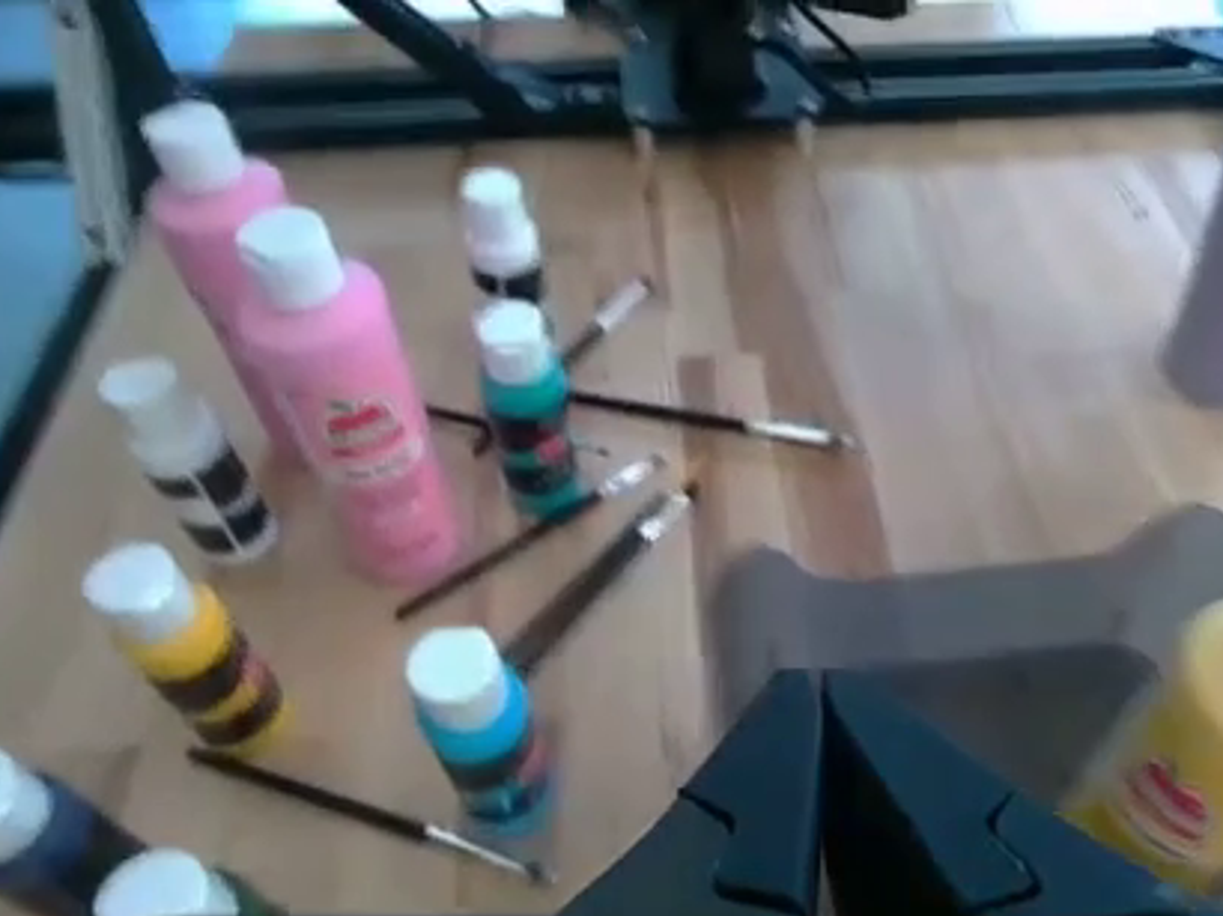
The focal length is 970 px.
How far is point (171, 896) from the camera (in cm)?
24.6
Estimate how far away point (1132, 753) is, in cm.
27.1
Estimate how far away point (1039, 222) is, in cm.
59.2
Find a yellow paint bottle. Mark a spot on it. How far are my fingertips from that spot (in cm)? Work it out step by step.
Where the fingertips would meet: at (834, 705), depth ≈ 10.9 cm
Yellow paint bottle: at (177, 637), depth ≈ 31.5 cm
Forward = object depth - fingertip depth = 31.5 - 10.9 = 20.6 cm
Right of the fingertips ≈ -19.5 cm
Down from the fingertips ≈ 1.3 cm
Distance = √(forward² + right² + down²) = √(20.6² + (-19.5)² + 1.3²) = 28.4 cm
